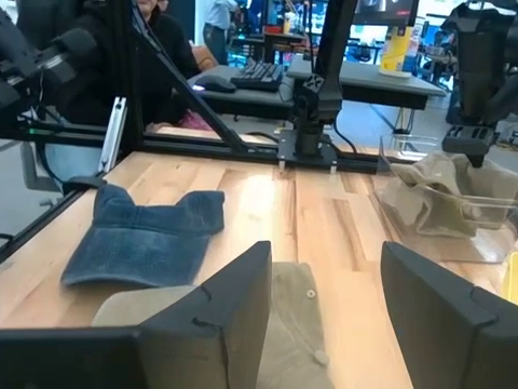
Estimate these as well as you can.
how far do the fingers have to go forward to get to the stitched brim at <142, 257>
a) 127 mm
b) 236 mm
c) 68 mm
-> b)
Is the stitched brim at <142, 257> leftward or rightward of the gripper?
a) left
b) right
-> a)
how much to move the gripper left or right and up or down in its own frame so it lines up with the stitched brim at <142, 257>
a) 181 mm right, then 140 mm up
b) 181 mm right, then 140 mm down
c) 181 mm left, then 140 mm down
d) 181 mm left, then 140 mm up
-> c)
